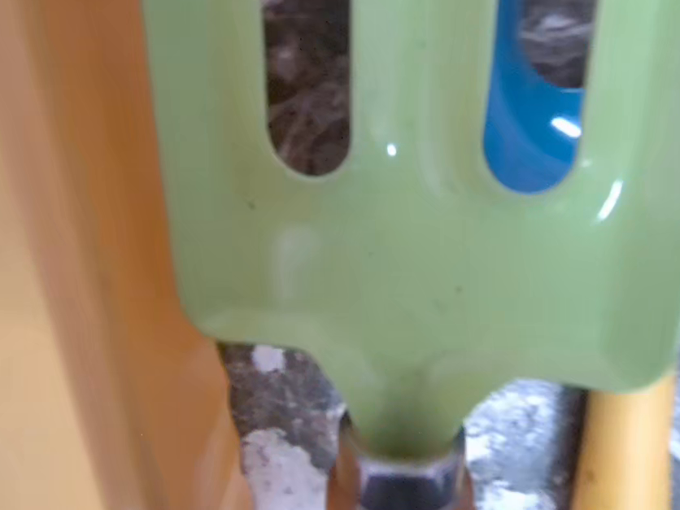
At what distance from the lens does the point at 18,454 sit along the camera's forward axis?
0.504 feet

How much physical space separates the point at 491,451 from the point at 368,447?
0.260 ft

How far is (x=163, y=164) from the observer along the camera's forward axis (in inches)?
2.77

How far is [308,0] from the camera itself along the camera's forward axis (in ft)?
0.376

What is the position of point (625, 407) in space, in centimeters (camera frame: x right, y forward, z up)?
(6.3, 11.5, -3.1)

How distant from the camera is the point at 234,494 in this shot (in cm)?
14.5

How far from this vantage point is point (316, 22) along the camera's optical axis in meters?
0.116

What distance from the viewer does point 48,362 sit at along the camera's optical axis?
0.477 feet

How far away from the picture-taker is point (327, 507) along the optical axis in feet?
0.256

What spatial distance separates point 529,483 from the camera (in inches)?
5.58

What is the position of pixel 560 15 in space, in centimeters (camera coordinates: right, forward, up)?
(4.7, 10.9, 4.7)

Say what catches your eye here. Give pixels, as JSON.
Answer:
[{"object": "hand rake", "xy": [420, 90]}]
